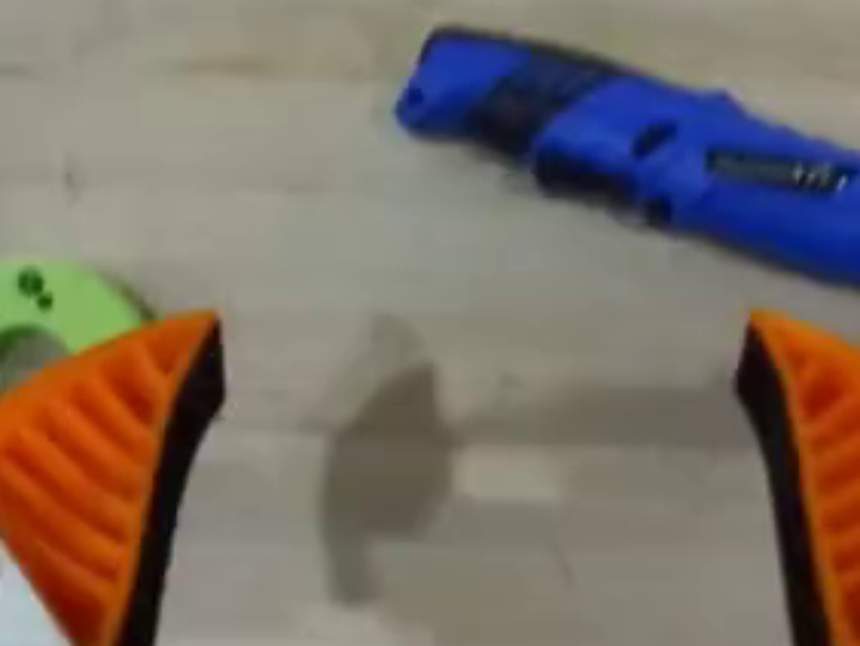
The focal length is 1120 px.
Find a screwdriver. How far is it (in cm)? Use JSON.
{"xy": [693, 166], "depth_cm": 37.9}
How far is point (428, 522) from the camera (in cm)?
39.8
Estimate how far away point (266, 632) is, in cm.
39.1
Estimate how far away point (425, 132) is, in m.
0.420
